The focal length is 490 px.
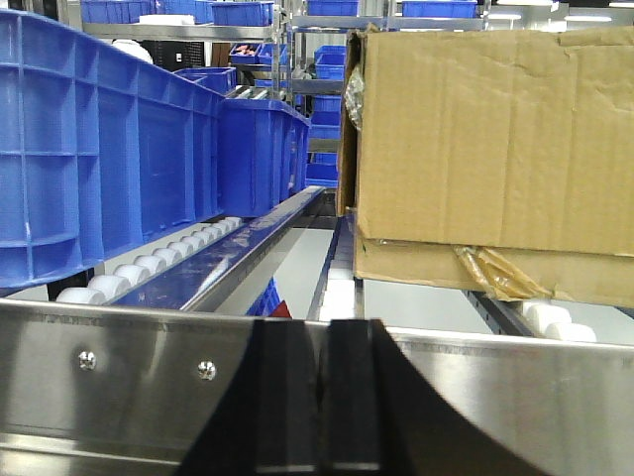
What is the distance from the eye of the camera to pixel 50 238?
31.2 cm

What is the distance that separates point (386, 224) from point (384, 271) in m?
0.039

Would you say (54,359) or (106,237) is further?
(106,237)

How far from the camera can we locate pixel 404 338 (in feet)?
0.779

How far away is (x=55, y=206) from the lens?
1.044 feet

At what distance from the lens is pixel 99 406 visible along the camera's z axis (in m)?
0.237

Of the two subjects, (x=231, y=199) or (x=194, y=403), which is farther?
(x=231, y=199)

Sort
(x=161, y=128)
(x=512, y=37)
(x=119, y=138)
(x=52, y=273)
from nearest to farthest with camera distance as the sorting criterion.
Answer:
(x=52, y=273)
(x=512, y=37)
(x=119, y=138)
(x=161, y=128)

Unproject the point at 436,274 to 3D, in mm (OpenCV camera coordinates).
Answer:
(95, 42, 388)

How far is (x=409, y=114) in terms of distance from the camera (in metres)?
0.371

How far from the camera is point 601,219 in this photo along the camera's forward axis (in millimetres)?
350

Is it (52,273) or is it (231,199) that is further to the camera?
(231,199)

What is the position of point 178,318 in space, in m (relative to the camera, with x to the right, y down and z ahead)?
(-0.066, 0.047, 0.236)

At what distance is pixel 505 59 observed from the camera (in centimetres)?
35.4

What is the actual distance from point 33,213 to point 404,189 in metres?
0.254

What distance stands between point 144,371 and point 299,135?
0.792 meters

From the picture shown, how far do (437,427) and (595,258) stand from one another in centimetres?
34.0

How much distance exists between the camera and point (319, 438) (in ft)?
0.248

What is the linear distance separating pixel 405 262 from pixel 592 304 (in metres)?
0.139

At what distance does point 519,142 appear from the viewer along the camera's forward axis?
357 millimetres

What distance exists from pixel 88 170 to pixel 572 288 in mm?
362

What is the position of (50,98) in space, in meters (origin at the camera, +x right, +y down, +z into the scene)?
(-0.165, -0.076, 0.307)

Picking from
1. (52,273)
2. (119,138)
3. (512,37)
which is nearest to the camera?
(52,273)
